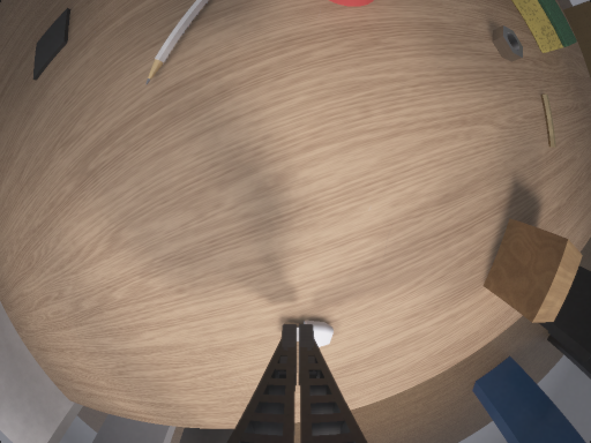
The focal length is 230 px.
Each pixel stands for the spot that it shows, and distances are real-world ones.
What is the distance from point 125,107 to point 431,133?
7.13 inches

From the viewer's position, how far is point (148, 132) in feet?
0.341

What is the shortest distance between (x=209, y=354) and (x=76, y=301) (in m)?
0.137

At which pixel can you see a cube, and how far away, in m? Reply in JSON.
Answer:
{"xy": [532, 270], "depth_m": 0.091}

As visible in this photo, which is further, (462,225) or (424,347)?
(424,347)

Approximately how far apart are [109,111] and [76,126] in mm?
36

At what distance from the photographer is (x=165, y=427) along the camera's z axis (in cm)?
88.0

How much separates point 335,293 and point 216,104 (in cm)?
12.4

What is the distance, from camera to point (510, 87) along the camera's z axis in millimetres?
98

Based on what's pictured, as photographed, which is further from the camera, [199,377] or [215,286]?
[199,377]

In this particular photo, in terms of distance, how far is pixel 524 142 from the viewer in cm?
10.8

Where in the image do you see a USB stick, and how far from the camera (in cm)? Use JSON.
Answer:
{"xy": [320, 331], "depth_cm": 12.5}

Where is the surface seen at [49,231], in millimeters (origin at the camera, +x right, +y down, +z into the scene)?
(-212, 8, 114)

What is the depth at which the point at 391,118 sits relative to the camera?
0.107 m

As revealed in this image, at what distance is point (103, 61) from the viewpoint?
0.089 metres

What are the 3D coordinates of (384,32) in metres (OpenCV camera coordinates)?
(0.052, -0.109, 0.094)

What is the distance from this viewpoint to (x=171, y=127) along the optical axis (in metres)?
0.104

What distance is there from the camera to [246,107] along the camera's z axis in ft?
0.341

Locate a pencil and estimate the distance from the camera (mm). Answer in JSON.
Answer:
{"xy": [176, 36], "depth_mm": 86}
